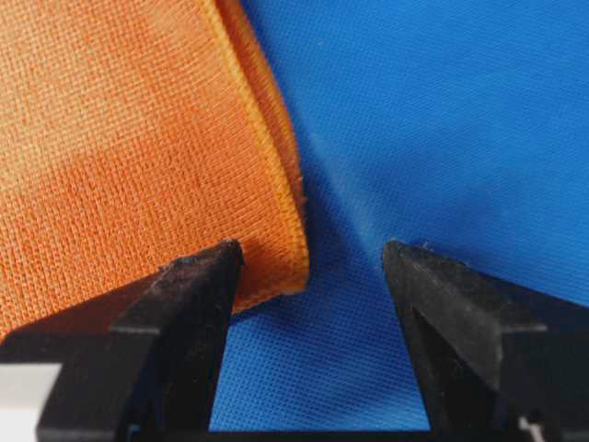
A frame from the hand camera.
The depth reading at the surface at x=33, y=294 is 17.9 centimeters.
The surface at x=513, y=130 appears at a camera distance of 18.5 centimeters.
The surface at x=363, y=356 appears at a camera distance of 17.6 centimeters.
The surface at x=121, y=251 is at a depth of 18.1 centimeters.
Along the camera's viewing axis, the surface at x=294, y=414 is 17.4 centimeters out.
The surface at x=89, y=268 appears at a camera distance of 18.0 centimeters.
